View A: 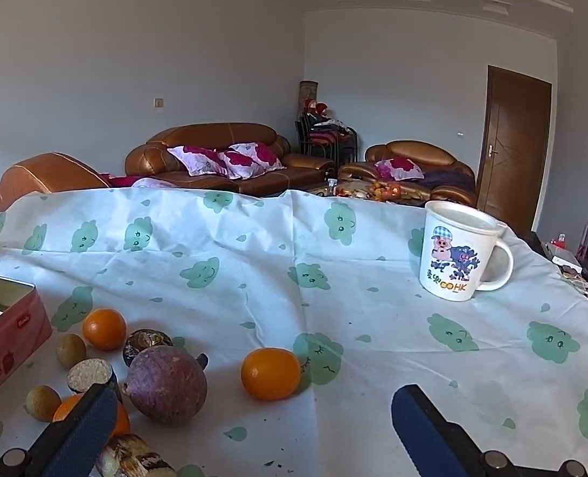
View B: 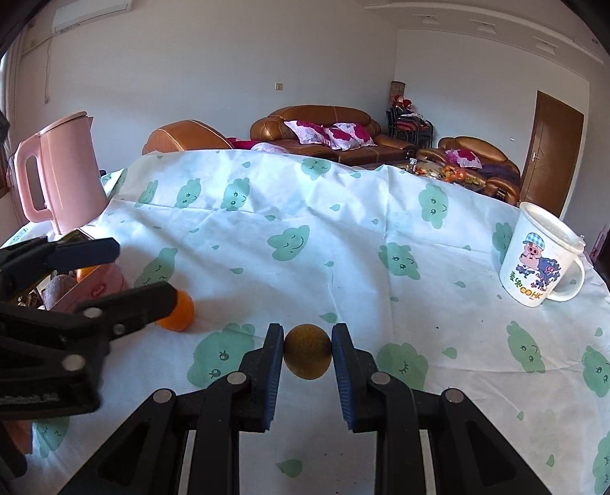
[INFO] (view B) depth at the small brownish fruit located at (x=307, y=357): 0.11m.
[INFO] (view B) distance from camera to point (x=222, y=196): 0.36m.
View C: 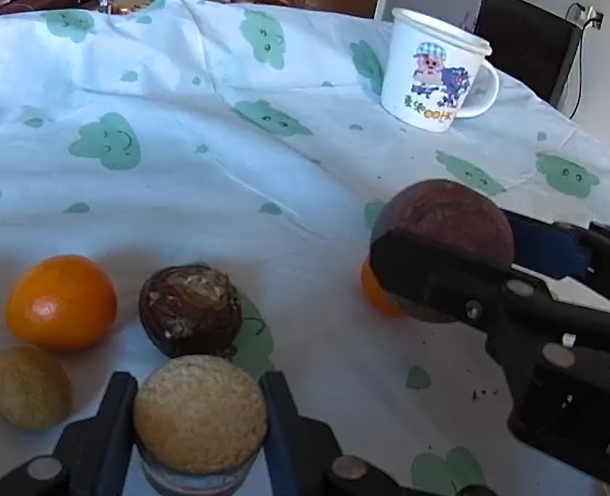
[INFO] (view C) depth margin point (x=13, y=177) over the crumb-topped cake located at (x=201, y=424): 0.11m.
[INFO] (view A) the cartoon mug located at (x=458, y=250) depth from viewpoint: 0.33m.
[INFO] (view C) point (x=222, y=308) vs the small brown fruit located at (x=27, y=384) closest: The small brown fruit located at (x=27, y=384).
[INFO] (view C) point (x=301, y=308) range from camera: 0.19m.
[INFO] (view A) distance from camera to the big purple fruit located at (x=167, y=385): 0.15m.
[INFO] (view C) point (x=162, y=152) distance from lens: 0.25m.
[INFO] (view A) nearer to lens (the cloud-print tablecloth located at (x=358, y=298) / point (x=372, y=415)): Point (x=372, y=415).
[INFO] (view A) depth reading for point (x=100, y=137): 2.30m.
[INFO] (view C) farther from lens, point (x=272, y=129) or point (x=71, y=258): Point (x=272, y=129).
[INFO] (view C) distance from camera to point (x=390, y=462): 0.14m.
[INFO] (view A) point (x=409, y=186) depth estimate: 2.94m.
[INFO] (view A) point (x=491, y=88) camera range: 3.30m.
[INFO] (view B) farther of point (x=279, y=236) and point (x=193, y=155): Point (x=193, y=155).
